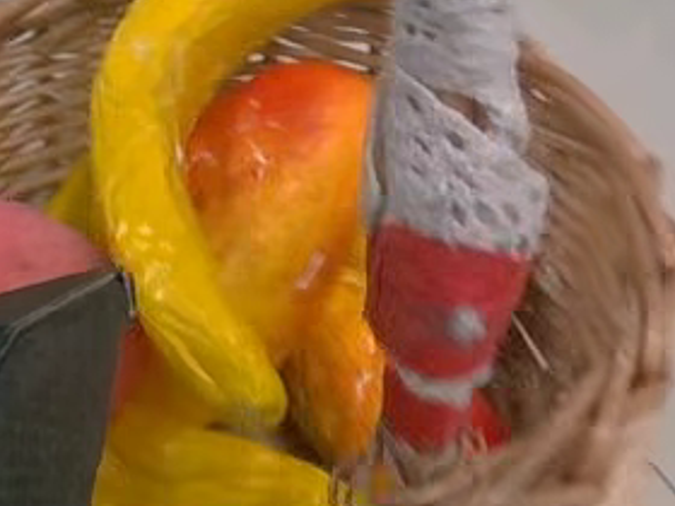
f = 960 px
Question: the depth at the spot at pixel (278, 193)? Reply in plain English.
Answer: 22.8 cm or so.

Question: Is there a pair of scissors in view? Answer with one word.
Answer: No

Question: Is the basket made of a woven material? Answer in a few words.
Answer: Yes, it is woven.

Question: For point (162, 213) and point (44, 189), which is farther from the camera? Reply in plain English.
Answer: Point (44, 189) is the farther one.

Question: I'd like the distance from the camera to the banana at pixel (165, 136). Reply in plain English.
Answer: 20.3 cm from the camera.

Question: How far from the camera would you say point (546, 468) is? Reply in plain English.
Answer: Roughly 15.1 cm.

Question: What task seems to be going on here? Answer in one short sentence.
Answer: A gripper seems to be picking items from a basket or placing them in it.

